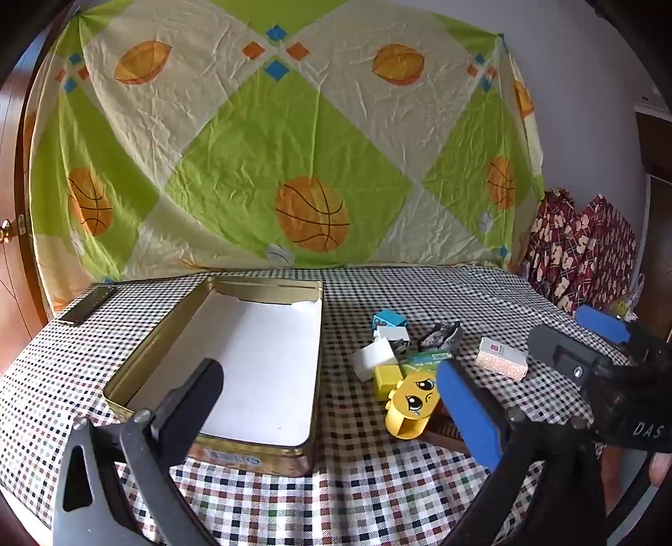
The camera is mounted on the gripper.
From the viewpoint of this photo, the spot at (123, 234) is 42 centimetres away.
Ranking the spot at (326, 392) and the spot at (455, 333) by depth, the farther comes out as the spot at (455, 333).
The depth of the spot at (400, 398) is 20 centimetres.
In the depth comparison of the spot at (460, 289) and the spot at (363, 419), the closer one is the spot at (363, 419).
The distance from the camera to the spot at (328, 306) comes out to 44 centimetres.
